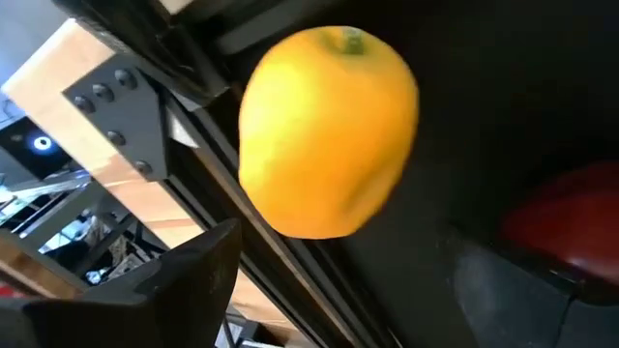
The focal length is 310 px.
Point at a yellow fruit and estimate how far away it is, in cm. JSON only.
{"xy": [327, 122], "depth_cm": 7.2}
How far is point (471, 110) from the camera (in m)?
0.106
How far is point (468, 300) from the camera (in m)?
0.087
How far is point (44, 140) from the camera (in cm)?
134.1
